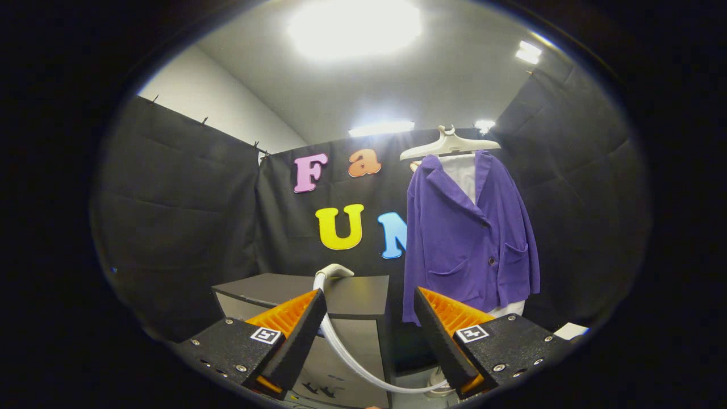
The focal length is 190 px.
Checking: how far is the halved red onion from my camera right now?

no halved red onion visible

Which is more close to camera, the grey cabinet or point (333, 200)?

the grey cabinet

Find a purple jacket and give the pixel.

(468, 238)

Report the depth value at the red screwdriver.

not in frame

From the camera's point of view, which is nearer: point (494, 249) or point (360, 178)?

point (494, 249)

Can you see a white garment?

yes

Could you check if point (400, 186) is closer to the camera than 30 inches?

no

